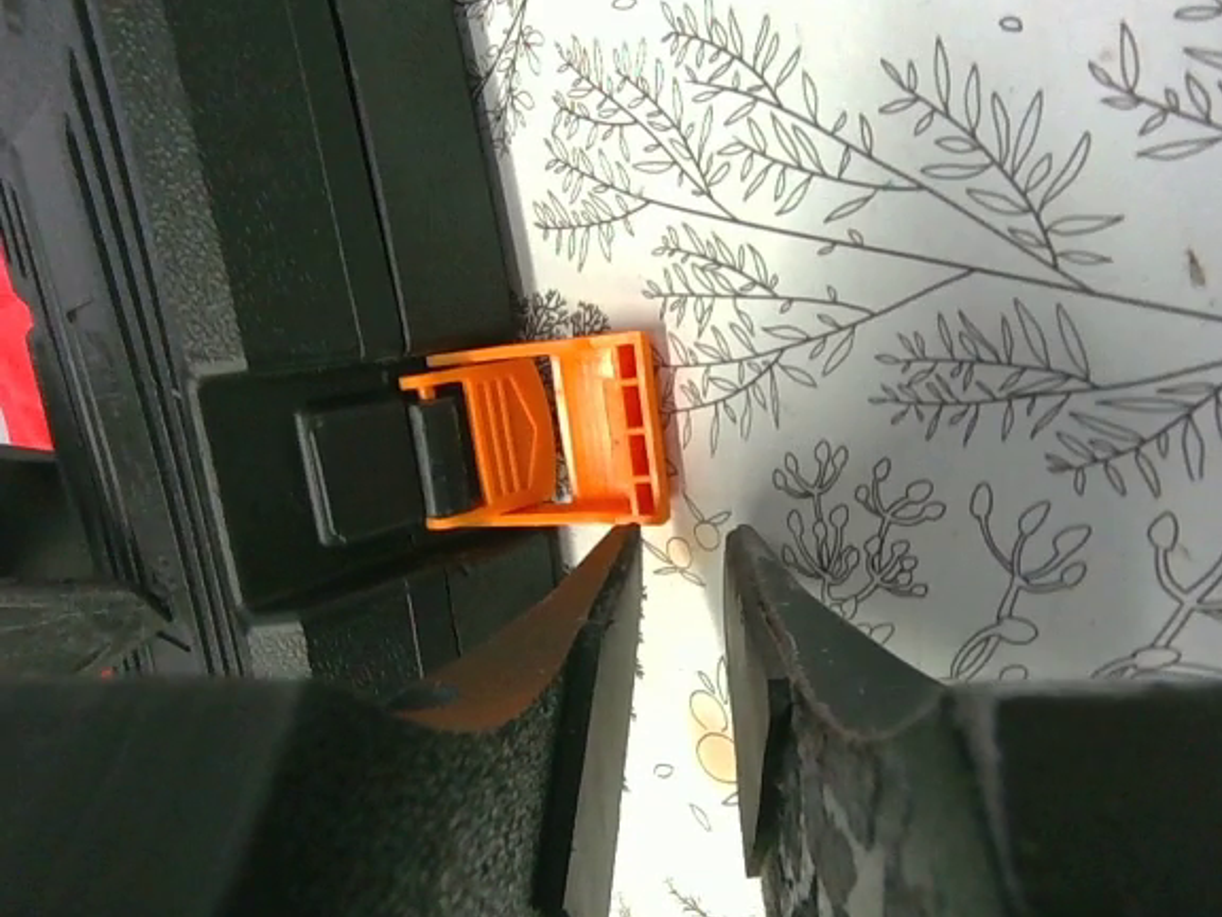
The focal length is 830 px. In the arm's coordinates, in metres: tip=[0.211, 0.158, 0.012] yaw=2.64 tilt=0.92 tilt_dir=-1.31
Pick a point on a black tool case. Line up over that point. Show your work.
Black tool case: pixel (247, 204)
Spot straight below the gripper: (716, 532)
Error right in the picture ≈ -0.053 m
Error up in the picture ≈ 0.060 m
Picture right, in the arm's axes = (cos(yaw), sin(yaw)) = (cos(2.64), sin(2.64)) = (-0.877, 0.481)
Picture up, in the arm's axes = (-sin(yaw), cos(yaw)) = (-0.481, -0.877)
Move = error right · picture right + error up · picture up = -0.053 · (-0.877, 0.481) + 0.060 · (-0.481, -0.877) = (0.018, -0.078) m
Goal = tip + move = (0.211, 0.158) + (0.018, -0.078) = (0.229, 0.080) m
Distance to move = √(0.018² + (-0.078)²) = 0.080 m
Already lined up (within 0.02 m)? 0.080 ≥ 0.02, so no
